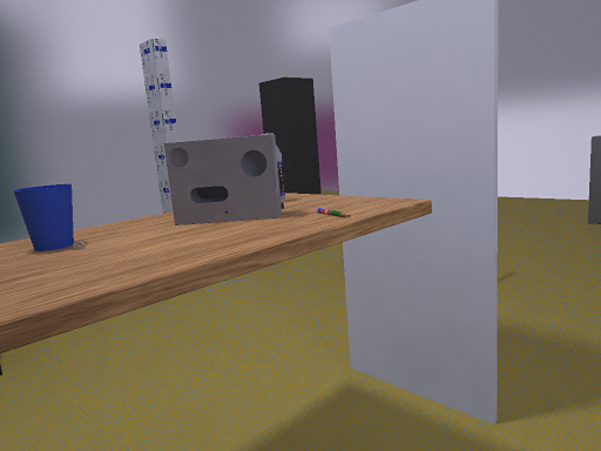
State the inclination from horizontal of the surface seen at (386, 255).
90°

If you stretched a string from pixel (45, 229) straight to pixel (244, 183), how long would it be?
13.8 inches

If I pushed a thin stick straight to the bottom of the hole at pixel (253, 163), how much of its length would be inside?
1.0 inches

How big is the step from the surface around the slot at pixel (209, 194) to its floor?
2.3 inches

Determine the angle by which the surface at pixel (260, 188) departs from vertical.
0°

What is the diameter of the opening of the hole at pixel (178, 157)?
1.5 inches

